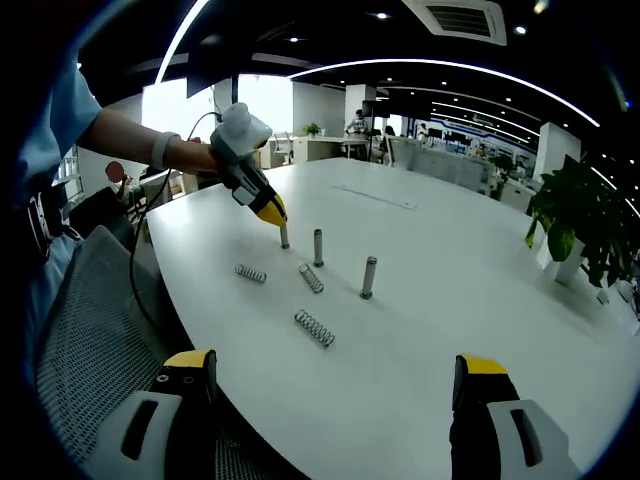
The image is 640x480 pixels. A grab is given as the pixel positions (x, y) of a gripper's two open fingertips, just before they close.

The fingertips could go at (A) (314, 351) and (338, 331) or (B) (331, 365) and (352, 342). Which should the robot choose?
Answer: A

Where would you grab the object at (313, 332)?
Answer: [[289, 309], [344, 352]]

